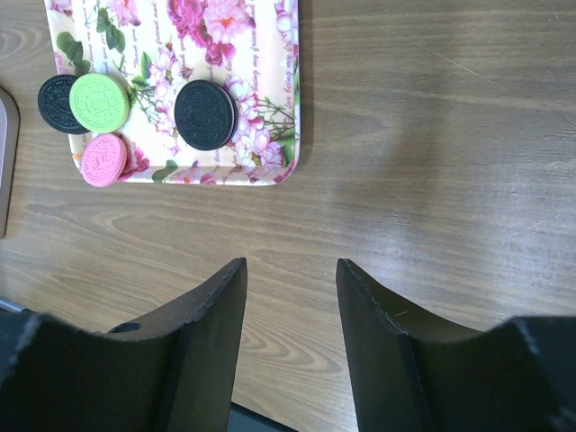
Which side of the frame, left or right, holds the pink round cookie located at (x=103, y=164)? Left.
If each half of the frame held a separate inventory, which half's inventory, right or left, would be missing the black round cookie located at (x=55, y=110)? Right.
